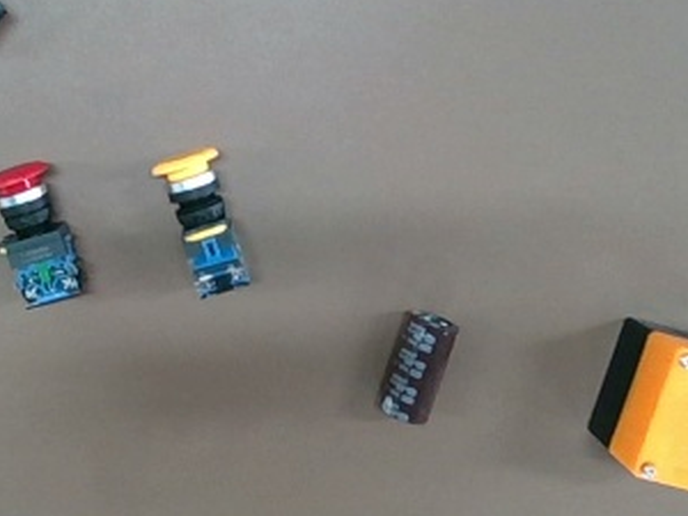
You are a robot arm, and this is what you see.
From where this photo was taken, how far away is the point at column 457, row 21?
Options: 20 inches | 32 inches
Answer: 20 inches
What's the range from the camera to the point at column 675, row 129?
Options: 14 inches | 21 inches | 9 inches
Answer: 21 inches
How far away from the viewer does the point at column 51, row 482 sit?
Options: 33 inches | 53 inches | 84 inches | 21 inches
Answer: 21 inches
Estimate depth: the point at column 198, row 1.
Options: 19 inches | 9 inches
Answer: 19 inches
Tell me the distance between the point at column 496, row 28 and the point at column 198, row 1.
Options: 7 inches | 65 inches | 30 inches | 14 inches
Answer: 7 inches
